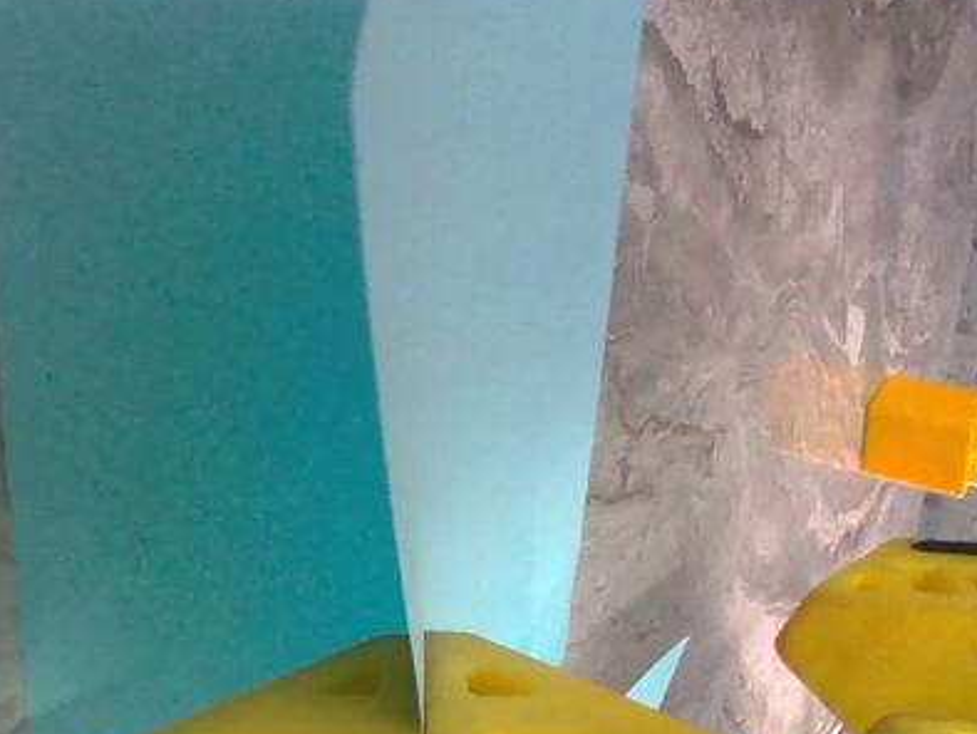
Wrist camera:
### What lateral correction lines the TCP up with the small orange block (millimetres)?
200 right

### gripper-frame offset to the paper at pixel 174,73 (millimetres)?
25 left, 52 up, 31 forward

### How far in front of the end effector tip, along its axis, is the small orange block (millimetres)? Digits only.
256

